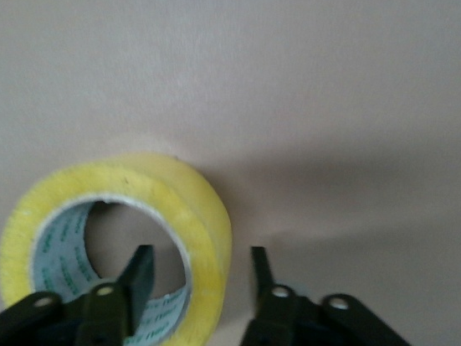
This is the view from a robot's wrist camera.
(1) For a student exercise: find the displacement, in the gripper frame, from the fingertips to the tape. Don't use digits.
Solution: Left: three inches, up: zero inches, forward: zero inches
